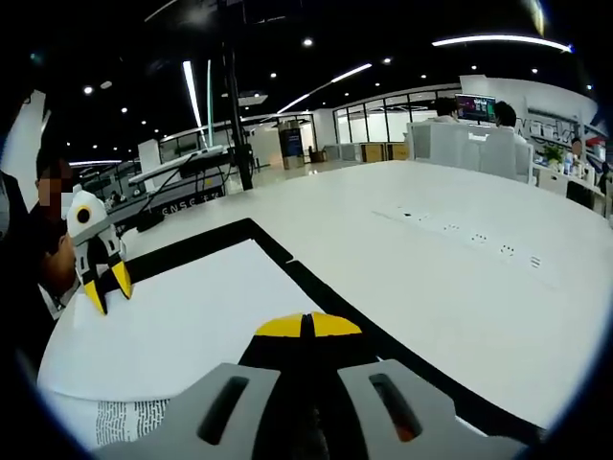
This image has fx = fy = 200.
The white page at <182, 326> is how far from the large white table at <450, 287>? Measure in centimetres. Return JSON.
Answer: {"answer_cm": 21.8}
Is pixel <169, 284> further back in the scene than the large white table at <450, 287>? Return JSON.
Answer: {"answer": true}
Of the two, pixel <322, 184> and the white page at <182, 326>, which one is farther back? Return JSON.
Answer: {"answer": "pixel <322, 184>"}
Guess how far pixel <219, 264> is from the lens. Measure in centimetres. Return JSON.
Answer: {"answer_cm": 21.4}
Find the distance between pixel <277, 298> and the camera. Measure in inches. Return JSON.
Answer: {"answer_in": 6.0}
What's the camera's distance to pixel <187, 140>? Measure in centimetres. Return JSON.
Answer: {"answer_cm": 493.2}
